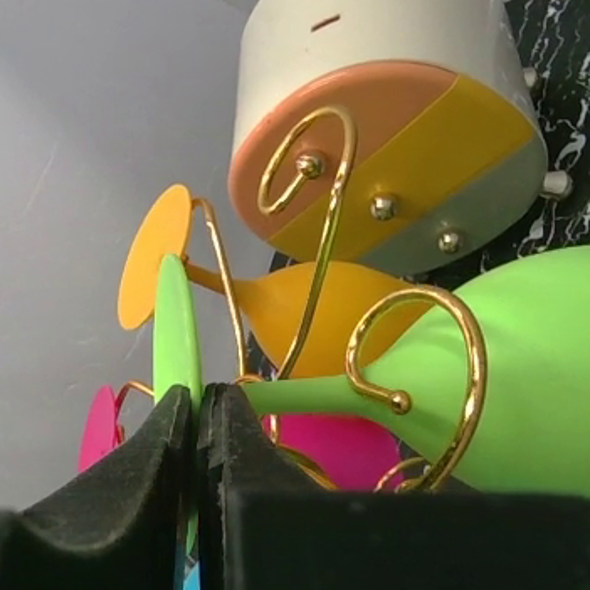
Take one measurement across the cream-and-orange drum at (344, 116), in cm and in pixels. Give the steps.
Physical size ≈ 23.0 cm
Edges: (232, 160), (515, 51)
Size in pixels = √((515 − 232)² + (160 − 51)²) = 303 px
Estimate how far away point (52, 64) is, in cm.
79.4
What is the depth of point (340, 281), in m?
0.349
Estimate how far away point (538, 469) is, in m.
0.162
